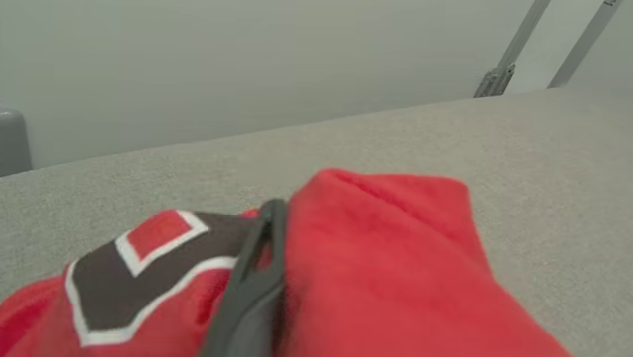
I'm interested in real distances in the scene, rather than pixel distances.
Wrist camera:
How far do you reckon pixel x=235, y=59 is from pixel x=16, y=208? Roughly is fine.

roughly 40 centimeters

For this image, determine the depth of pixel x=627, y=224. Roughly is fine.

roughly 41 centimeters

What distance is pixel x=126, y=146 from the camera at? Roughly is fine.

roughly 62 centimeters

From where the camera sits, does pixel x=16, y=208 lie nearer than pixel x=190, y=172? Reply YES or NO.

YES

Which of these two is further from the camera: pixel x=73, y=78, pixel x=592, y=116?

pixel x=592, y=116

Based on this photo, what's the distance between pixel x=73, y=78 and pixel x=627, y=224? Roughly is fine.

roughly 59 centimeters

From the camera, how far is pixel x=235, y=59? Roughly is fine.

roughly 63 centimeters

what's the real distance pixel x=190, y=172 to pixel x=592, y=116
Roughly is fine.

roughly 56 centimeters

